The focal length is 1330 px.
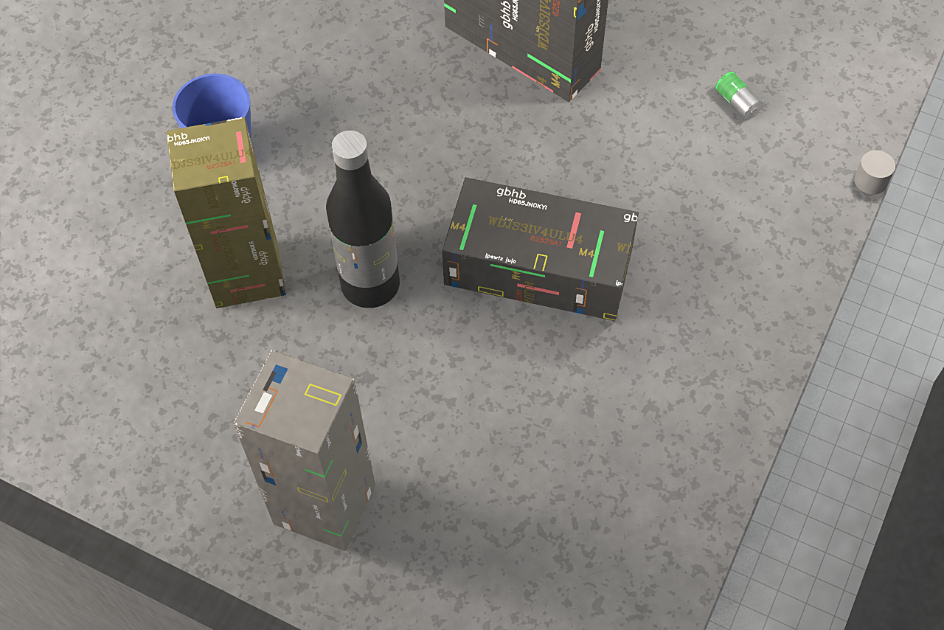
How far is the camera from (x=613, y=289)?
1.27m

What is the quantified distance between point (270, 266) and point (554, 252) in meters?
0.28

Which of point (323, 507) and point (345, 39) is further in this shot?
point (345, 39)

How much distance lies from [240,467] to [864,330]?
1.39 m

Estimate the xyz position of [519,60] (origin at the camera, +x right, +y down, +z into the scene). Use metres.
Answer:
(0.052, -0.280, 1.458)

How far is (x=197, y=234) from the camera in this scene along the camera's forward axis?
1.21 metres

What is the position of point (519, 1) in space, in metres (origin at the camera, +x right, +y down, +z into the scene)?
(0.049, -0.326, 1.380)

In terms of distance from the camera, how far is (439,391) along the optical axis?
4.205 feet

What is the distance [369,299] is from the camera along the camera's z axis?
131.3cm

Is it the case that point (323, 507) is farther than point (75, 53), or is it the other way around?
point (75, 53)

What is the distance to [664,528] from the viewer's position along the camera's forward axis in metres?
1.21

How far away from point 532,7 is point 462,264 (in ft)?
0.94

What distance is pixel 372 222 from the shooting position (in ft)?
3.96

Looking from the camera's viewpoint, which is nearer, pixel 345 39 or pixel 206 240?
pixel 206 240

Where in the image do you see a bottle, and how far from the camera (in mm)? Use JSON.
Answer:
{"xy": [361, 226], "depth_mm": 1205}

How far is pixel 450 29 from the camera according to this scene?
1.50 meters

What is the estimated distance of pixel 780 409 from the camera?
1268mm

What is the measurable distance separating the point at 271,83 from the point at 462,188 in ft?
0.96
